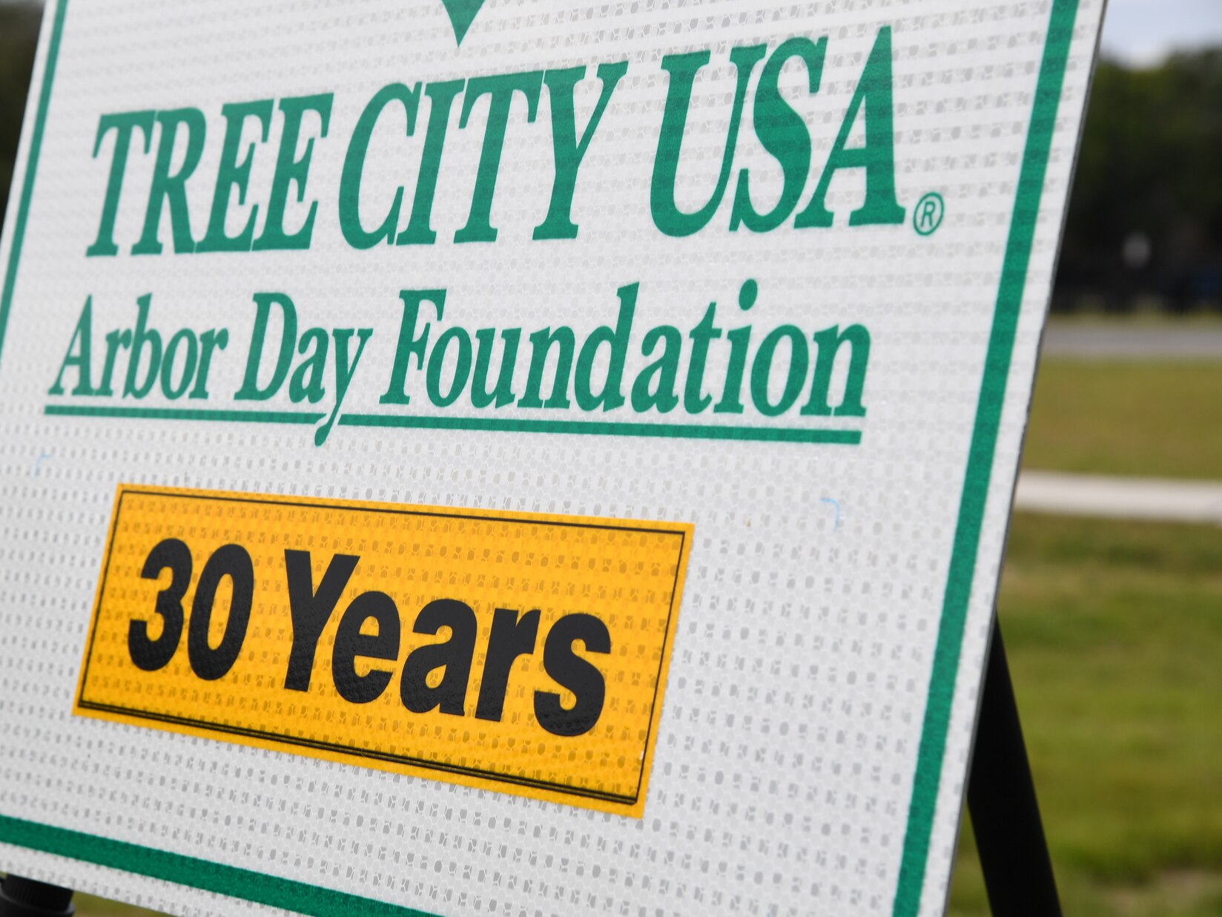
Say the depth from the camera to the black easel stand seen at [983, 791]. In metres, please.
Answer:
1.241 m
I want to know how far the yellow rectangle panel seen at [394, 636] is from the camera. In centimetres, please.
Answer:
127.8 cm
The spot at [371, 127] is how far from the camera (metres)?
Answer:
1.366 m
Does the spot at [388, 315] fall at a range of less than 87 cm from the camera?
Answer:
Nope
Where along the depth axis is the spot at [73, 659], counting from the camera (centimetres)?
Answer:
139.1 cm
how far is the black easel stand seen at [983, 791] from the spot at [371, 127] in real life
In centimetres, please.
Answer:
53.9 cm
